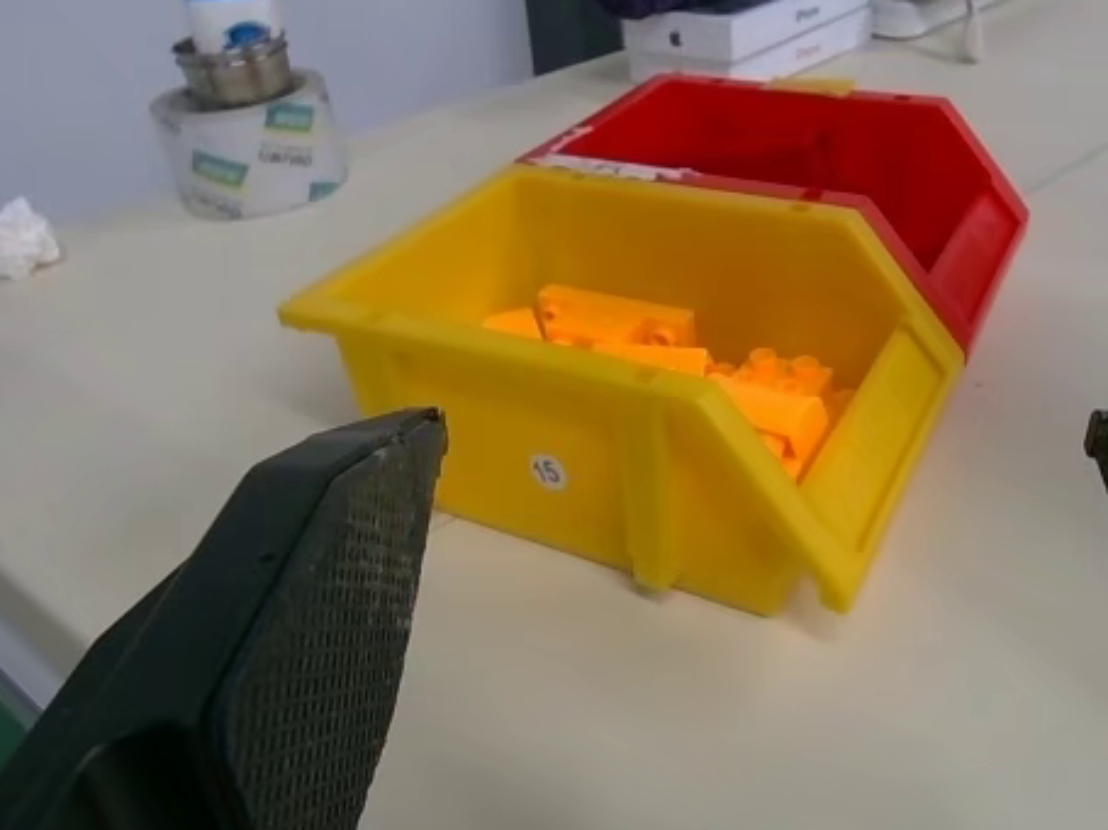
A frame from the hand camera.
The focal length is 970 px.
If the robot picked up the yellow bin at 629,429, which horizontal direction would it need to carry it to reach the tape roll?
left

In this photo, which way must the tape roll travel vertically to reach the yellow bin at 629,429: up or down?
down

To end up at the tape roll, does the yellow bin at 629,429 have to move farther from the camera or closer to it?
farther

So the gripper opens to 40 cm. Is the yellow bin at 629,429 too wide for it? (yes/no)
no

